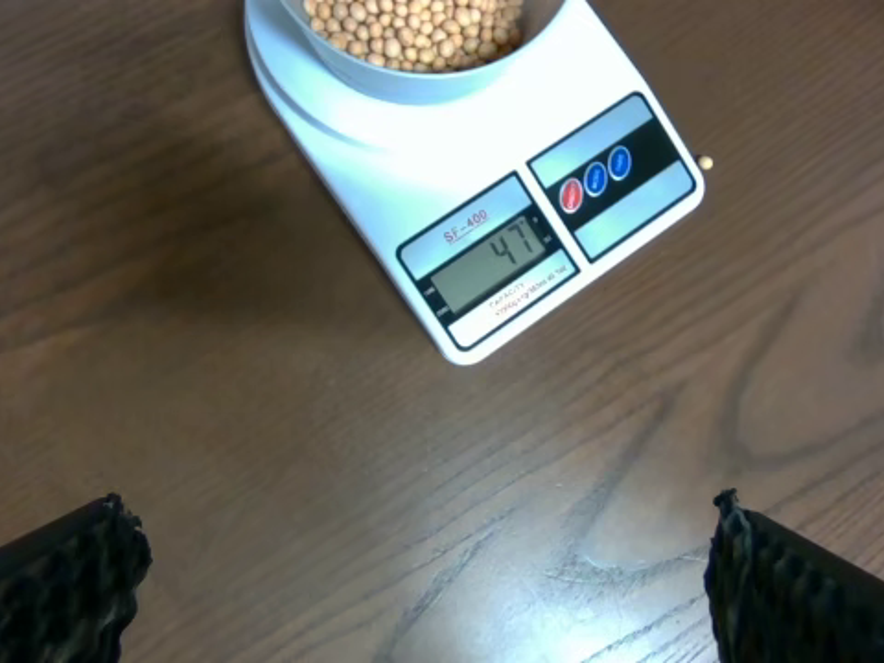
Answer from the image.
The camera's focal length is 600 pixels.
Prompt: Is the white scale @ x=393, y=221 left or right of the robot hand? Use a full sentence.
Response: The lateral correction needed for the white scale @ x=393, y=221 is to the left.

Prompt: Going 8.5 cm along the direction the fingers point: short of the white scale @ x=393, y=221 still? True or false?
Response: True.

